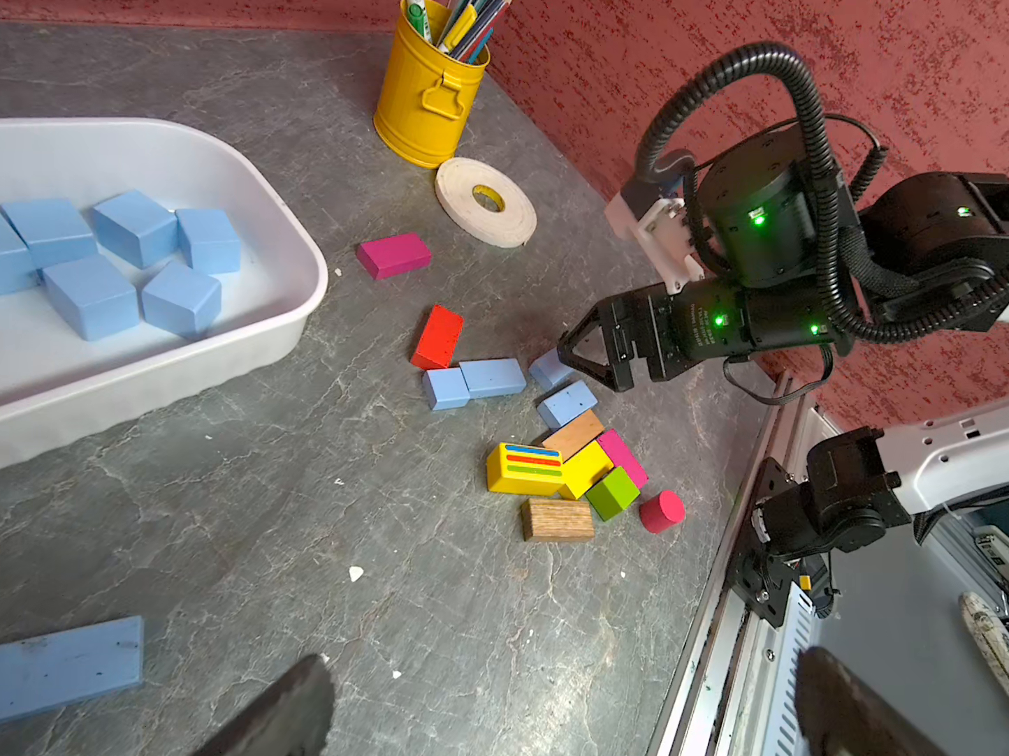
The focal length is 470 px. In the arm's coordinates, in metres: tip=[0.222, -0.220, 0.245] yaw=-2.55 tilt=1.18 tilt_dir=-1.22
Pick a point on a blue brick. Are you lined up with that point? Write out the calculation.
Blue brick: at (26, 677)
Going straight down, the gripper lands at: (353, 745)
Offset right in the picture ≈ -0.142 m
Offset up in the picture ≈ 0.017 m
Picture right, in the arm's axes = (cos(yaw), sin(yaw)) = (cos(-2.55), sin(-2.55)) = (-0.830, -0.558)
Picture up, in the arm's axes = (-sin(yaw), cos(yaw)) = (0.558, -0.830)
Move = offset right × picture right + offset up × picture up = -0.142 × (-0.830, -0.558) + 0.017 × (0.558, -0.830) = (0.127, 0.065) m
New position = tip + move = (0.222, -0.220) + (0.127, 0.065) = (0.349, -0.155) m
Distance to move = √(0.127² + 0.065²) = 0.143 m
Lined up (within 0.02 m)? 0.143 ≥ 0.02, so no
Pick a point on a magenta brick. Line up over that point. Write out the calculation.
Magenta brick: at (395, 255)
Going straight down, the gripper lands at: (353, 745)
Offset right in the picture ≈ -0.056 m (measured in the arm's xy plane; from this camera angle, the point appears right of the landing spot)
Offset up in the picture ≈ 0.344 m
Picture right, in the arm's axes = (cos(yaw), sin(yaw)) = (cos(-2.55), sin(-2.55)) = (-0.830, -0.558)
Picture up, in the arm's axes = (-sin(yaw), cos(yaw)) = (0.558, -0.830)
Move = offset right × picture right + offset up × picture up = -0.056 × (-0.830, -0.558) + 0.344 × (0.558, -0.830) = (0.238, -0.254) m
New position = tip + move = (0.222, -0.220) + (0.238, -0.254) = (0.460, -0.474) m
Distance to move = √(0.238² + (-0.254)²) = 0.348 m
Already lined up (within 0.02 m)? 0.348 ≥ 0.02, so no
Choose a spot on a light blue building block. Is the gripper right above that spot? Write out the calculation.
Light blue building block: at (138, 229)
Going straight down, the gripper lands at: (353, 745)
Offset right in the picture ≈ -0.202 m
Offset up in the picture ≈ 0.249 m
Picture right, in the arm's axes = (cos(yaw), sin(yaw)) = (cos(-2.55), sin(-2.55)) = (-0.830, -0.558)
Picture up, in the arm's axes = (-sin(yaw), cos(yaw)) = (0.558, -0.830)
Move = offset right × picture right + offset up × picture up = -0.202 × (-0.830, -0.558) + 0.249 × (0.558, -0.830) = (0.307, -0.094) m
New position = tip + move = (0.222, -0.220) + (0.307, -0.094) = (0.529, -0.314) m
Distance to move = √(0.307² + (-0.094)²) = 0.321 m
Lined up (within 0.02 m)? 0.321 ≥ 0.02, so no
